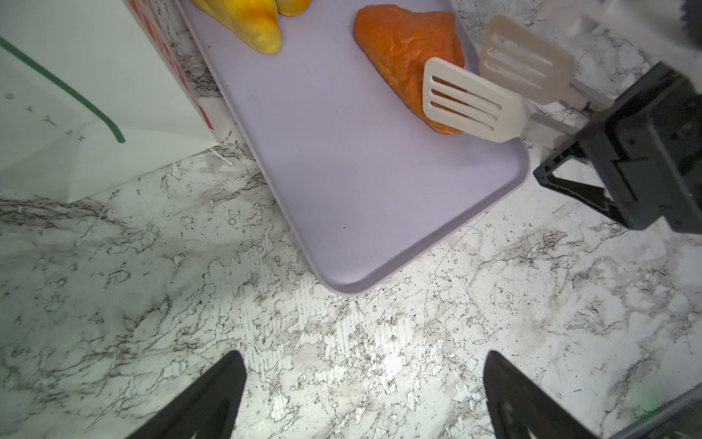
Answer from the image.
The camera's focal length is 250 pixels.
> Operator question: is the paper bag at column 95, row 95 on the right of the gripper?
no
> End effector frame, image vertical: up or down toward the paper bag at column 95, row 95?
up
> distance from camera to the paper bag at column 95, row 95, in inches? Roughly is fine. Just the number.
5
